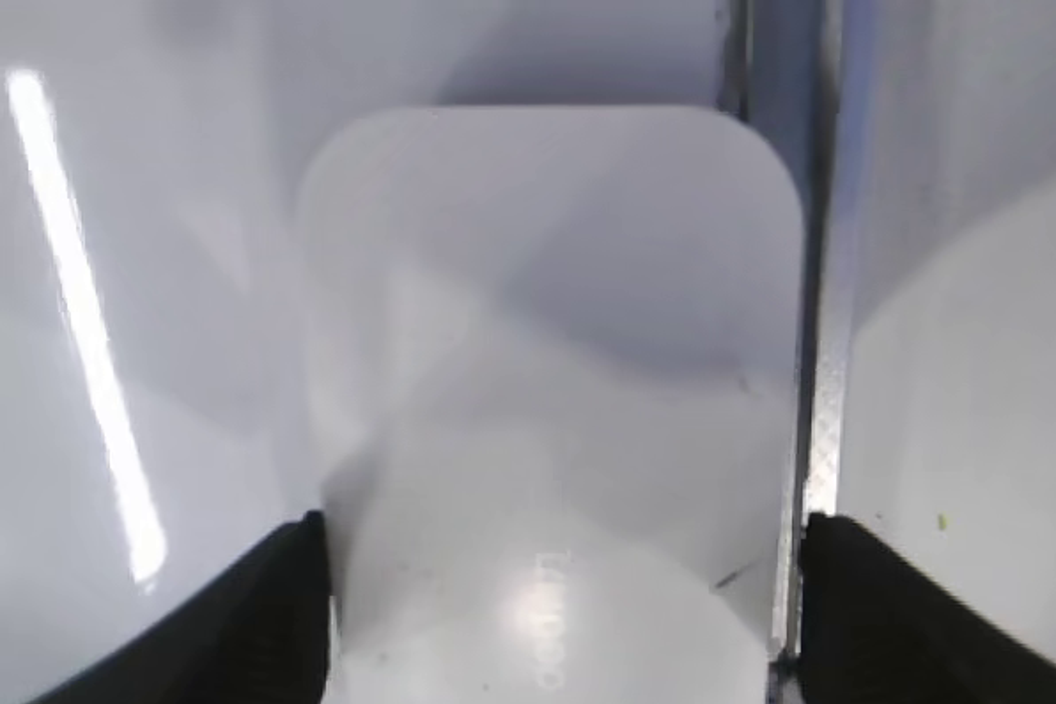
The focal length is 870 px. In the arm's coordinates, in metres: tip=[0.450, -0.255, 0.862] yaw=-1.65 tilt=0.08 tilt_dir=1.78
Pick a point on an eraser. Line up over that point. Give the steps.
Eraser: pixel (551, 428)
Going straight down, the gripper lands at: (562, 575)
Error right in the image ≈ -0.002 m
Error up in the image ≈ 0.022 m
Image right, in the arm's axes = (cos(yaw), sin(yaw)) = (cos(-1.65), sin(-1.65)) = (-0.079, -0.997)
Image up, in the arm's axes = (-sin(yaw), cos(yaw)) = (0.997, -0.079)
Move = error right × image right + error up × image up = -0.002 × (-0.079, -0.997) + 0.022 × (0.997, -0.079) = (0.022, 0.000) m
New position = tip + move = (0.450, -0.255) + (0.022, 0.000) = (0.472, -0.255) m
Distance to move = √(0.022² + 0.000²) = 0.022 m
Lined up already (within 0.02 m)? 0.022 ≥ 0.02, so no
